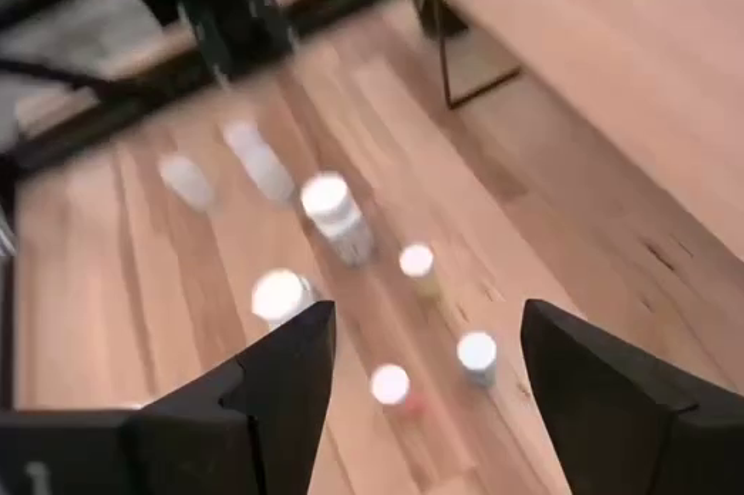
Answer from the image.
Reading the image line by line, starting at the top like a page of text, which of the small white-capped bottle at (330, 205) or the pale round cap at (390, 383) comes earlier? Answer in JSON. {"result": "the small white-capped bottle"}
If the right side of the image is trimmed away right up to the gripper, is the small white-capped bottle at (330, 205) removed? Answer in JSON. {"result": "no"}
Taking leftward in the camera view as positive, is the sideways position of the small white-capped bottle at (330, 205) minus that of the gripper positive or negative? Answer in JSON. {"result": "positive"}
